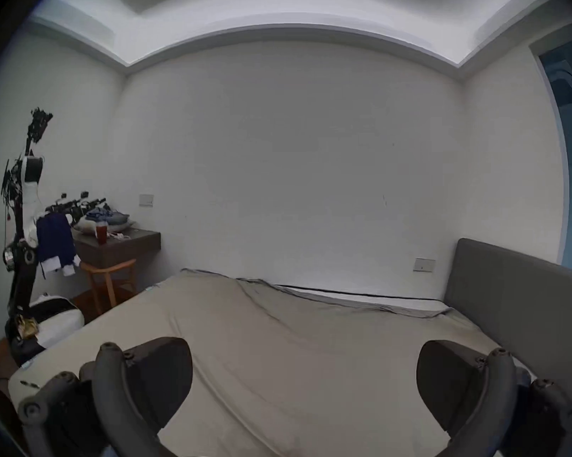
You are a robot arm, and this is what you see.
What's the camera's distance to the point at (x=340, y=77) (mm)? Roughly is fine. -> 1131 mm
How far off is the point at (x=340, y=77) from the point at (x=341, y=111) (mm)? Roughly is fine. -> 293 mm
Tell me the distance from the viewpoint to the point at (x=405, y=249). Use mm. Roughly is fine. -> 1187 mm
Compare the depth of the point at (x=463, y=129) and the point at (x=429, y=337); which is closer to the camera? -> the point at (x=429, y=337)
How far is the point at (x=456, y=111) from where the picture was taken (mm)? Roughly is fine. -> 988 mm
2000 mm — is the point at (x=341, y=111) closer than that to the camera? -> yes
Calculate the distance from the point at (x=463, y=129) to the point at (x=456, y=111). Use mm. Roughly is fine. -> 155 mm
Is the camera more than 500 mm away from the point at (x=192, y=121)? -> yes
